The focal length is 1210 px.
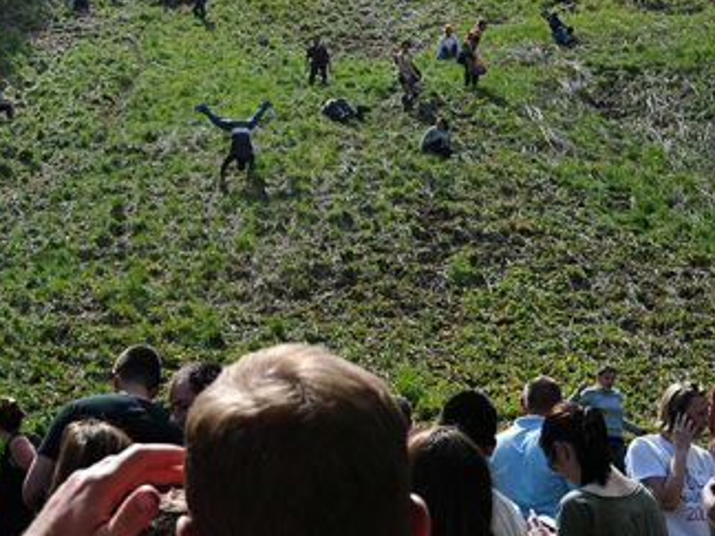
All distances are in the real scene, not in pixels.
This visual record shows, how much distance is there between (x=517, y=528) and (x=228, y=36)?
3143cm

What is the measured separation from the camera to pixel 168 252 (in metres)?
20.4

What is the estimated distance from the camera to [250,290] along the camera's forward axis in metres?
19.3

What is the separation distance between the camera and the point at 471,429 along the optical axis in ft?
18.6

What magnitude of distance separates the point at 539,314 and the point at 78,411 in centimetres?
1335

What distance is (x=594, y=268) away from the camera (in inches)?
802

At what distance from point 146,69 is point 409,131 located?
8565mm

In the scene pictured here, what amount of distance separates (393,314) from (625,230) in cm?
514

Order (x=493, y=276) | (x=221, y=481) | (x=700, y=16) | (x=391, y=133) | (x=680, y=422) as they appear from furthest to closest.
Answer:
(x=700, y=16)
(x=391, y=133)
(x=493, y=276)
(x=680, y=422)
(x=221, y=481)

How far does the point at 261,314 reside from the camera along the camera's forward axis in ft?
61.1

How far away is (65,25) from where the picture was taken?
34543 millimetres

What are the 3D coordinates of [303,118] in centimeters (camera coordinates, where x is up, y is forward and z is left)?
(331, 2671, 119)

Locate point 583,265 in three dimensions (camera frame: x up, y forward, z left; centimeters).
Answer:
(6, 2041, -365)

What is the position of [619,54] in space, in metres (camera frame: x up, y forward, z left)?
(5.20, 30.04, -6.28)

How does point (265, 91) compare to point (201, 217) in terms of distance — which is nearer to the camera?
point (201, 217)

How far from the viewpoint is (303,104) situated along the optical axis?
90.7 ft

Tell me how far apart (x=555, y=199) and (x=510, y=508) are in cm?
1875

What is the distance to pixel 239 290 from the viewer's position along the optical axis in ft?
63.3

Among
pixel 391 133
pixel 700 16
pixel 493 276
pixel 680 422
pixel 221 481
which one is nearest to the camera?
pixel 221 481

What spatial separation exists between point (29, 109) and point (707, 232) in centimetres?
1512

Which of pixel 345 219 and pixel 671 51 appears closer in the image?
pixel 345 219

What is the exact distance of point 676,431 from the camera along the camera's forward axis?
24.2ft
